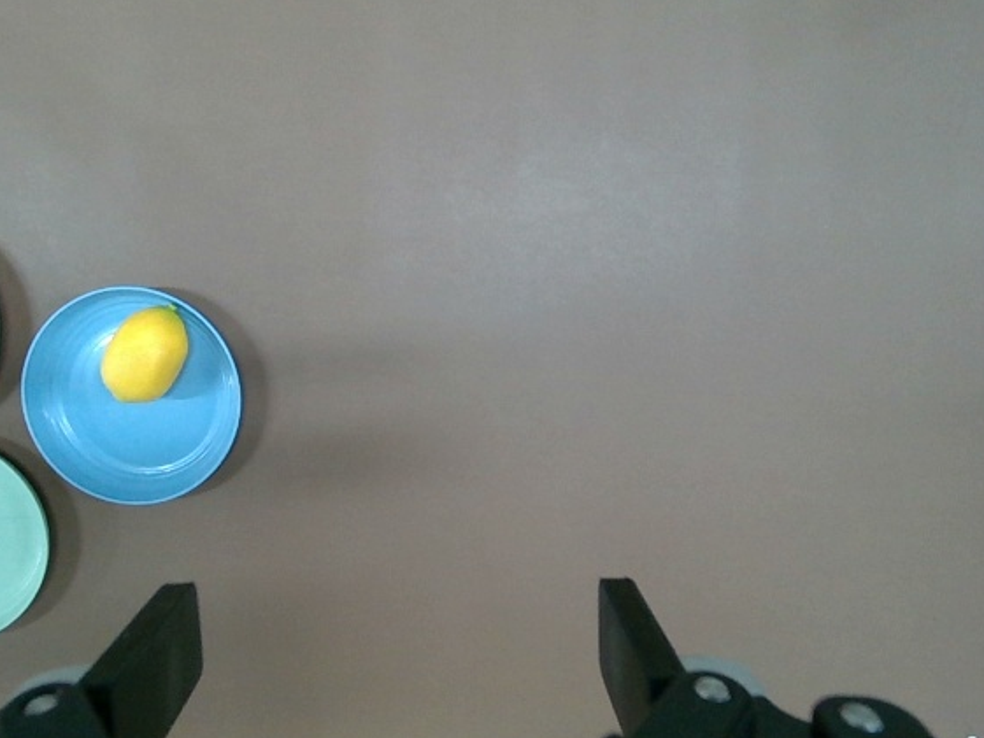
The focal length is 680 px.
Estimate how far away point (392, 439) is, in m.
0.631
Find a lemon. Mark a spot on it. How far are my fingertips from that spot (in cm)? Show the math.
Where the fingertips would meet: pixel (401, 589), depth ≈ 16.4 cm
Lemon: pixel (148, 349), depth ≈ 56.4 cm
Forward = object depth − fingertip depth = 56.4 − 16.4 = 40.0 cm
Right of the fingertips ≈ -23.8 cm
Down from the fingertips ≈ -5.4 cm
Total distance = √(forward² + right² + down²) = √(40.0² + (-23.8)² + (-5.4)²) = 46.9 cm
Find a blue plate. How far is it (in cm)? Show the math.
Pixel: (148, 453)
Edges: (21, 396), (241, 396)
Span in pixels = 241 − 21 = 220 px
Actual span ≈ 19.7 cm
Distance from the camera = focal length × actual span ÷ span in pixels = 680 × 19.7 ÷ 220 = 60.9 cm
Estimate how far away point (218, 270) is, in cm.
62.0
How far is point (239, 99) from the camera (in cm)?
60.5
